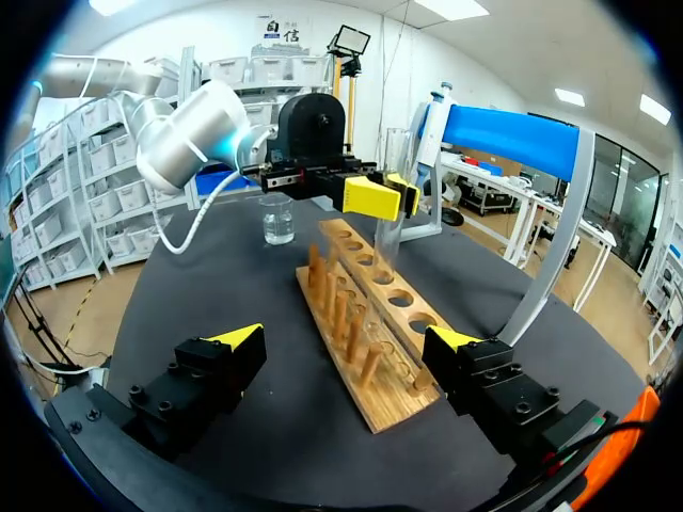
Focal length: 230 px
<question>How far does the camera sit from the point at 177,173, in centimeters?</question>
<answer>24.5 centimeters</answer>
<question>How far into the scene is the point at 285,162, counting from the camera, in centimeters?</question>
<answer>19.2 centimeters</answer>
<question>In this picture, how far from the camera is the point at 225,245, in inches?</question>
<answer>15.8 inches</answer>
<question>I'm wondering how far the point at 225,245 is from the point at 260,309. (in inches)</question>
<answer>8.0 inches</answer>
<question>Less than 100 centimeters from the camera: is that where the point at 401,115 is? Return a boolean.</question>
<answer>false</answer>
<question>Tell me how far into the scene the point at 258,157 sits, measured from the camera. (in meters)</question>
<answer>0.255 meters</answer>
